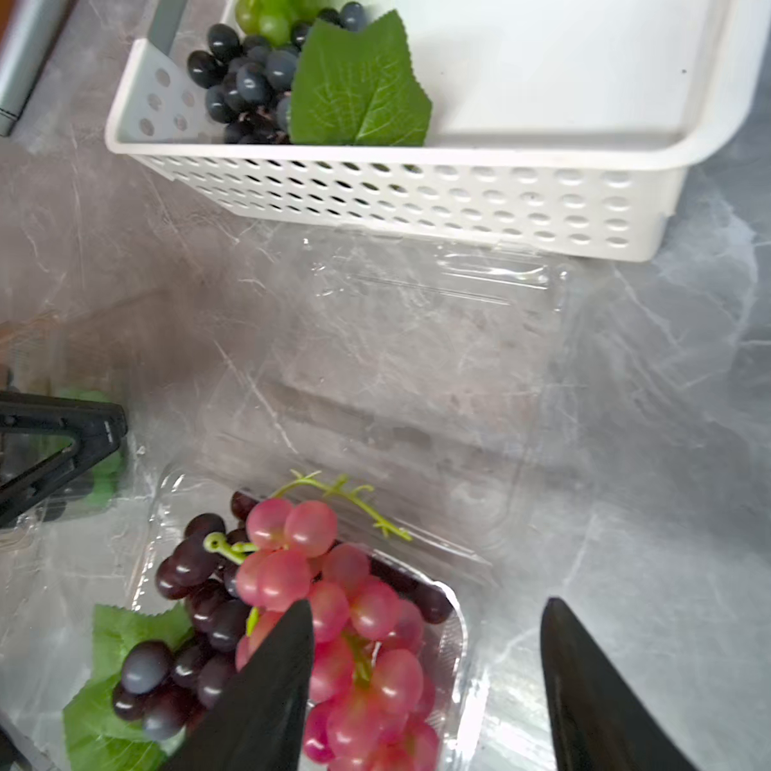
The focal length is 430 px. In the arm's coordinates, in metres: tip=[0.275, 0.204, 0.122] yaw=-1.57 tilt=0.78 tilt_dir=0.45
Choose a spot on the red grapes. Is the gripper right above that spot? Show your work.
Red grapes: at (357, 622)
Where the gripper would land: (528, 550)
Offset right in the picture ≈ -0.052 m
Offset up in the picture ≈ -0.019 m
Picture right, in the arm's axes = (cos(yaw), sin(yaw)) = (cos(-1.57), sin(-1.57)) = (0.001, -1.000)
Picture up, in the arm's axes = (-sin(yaw), cos(yaw)) = (1.000, 0.001)
Move = offset right × picture right + offset up × picture up = -0.052 × (0.001, -1.000) + (-0.019) × (1.000, 0.001) = (-0.019, 0.052) m
Target = tip + move = (0.275, 0.204) + (-0.019, 0.052) = (0.256, 0.256) m
Distance to move = √((-0.019)² + 0.052²) = 0.055 m
Lined up (within 0.02 m)? 0.055 ≥ 0.02, so no
